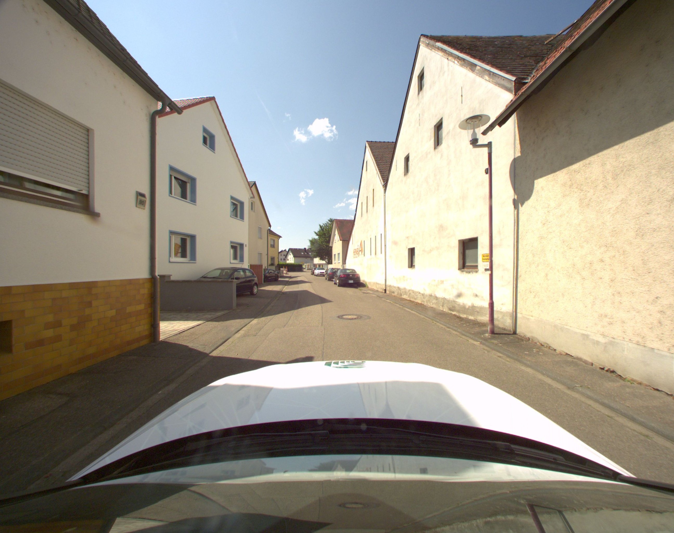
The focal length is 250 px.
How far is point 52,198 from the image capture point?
3.43 meters

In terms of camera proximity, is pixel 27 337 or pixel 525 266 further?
pixel 525 266

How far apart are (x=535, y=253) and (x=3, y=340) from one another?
826cm

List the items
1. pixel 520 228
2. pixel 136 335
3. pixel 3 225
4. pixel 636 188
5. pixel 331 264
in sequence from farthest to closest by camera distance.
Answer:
pixel 331 264
pixel 520 228
pixel 136 335
pixel 636 188
pixel 3 225

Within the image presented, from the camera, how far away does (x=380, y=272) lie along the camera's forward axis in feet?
51.7

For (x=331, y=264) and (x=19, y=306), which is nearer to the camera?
(x=19, y=306)

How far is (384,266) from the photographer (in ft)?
48.1

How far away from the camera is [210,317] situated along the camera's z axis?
7.65 meters

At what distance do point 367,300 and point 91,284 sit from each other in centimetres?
888

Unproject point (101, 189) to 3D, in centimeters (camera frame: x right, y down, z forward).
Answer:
(-384, -118, 403)

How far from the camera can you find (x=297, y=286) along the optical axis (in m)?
19.7

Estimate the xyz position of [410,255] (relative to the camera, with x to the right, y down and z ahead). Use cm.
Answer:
(315, -42, 1160)

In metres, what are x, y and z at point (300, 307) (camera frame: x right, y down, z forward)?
(-1.56, 1.59, 9.66)

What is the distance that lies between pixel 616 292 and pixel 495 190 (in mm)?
3505

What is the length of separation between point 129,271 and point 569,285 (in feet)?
25.5

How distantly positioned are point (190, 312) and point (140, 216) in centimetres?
490

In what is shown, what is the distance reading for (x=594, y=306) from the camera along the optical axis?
391cm

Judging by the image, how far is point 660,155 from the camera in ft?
10.2

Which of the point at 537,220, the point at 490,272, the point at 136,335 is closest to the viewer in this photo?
the point at 136,335

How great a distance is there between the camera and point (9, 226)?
293 centimetres

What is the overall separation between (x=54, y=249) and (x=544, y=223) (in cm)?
796

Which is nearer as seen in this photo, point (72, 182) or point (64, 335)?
point (64, 335)

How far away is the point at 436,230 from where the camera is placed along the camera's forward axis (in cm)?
906
